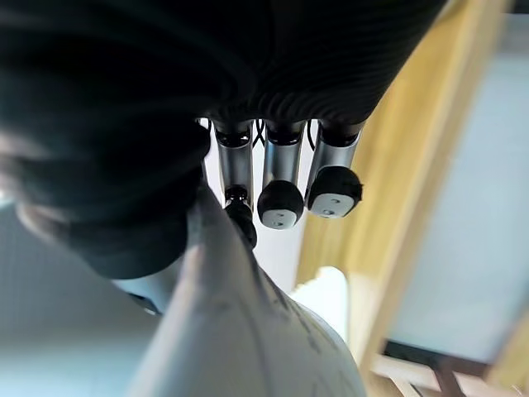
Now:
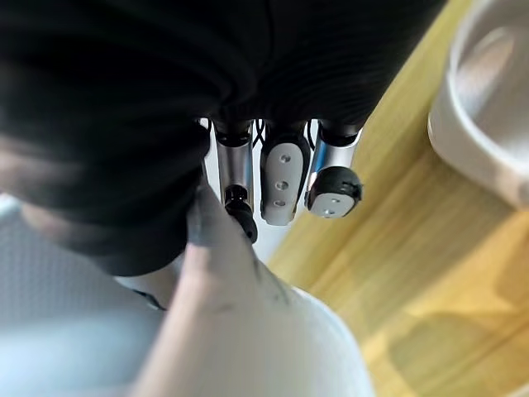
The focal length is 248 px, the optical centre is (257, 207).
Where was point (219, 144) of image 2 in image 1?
on the gripper
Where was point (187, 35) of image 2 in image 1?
on the gripper
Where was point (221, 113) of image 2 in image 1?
on the gripper
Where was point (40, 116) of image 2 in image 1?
on the gripper
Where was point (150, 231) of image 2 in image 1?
on the gripper
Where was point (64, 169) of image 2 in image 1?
on the gripper
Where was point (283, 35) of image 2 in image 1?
on the gripper
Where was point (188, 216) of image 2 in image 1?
on the gripper
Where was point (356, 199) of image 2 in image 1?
on the gripper
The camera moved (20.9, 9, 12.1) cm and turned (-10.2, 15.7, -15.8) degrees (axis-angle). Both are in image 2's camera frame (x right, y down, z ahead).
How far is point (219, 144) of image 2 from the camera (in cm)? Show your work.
In image 1: it moves with the camera, so can't triangulate
Estimated depth: about 10.3 cm
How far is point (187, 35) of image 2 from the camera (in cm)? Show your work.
In image 1: it moves with the camera, so can't triangulate
Estimated depth: about 4.0 cm
